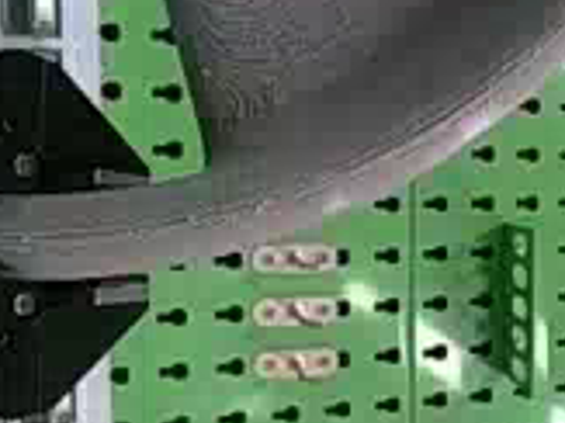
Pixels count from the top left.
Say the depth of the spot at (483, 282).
About 72.7 cm

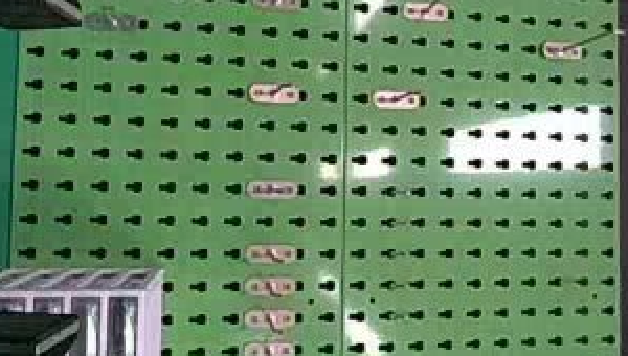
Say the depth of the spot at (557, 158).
About 78.3 cm

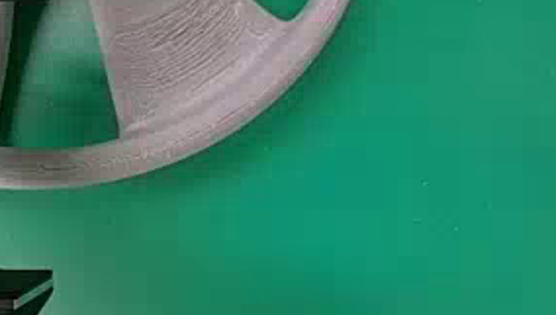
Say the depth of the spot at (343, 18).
About 24.4 cm

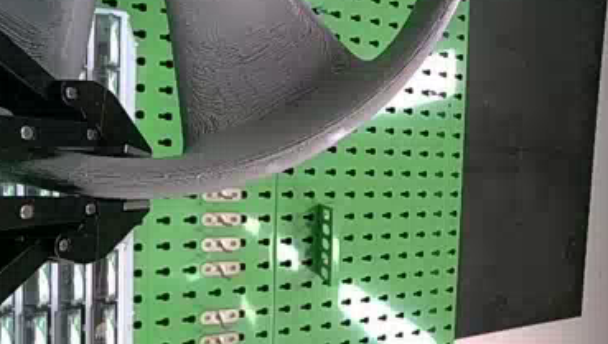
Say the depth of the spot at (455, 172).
About 90.0 cm

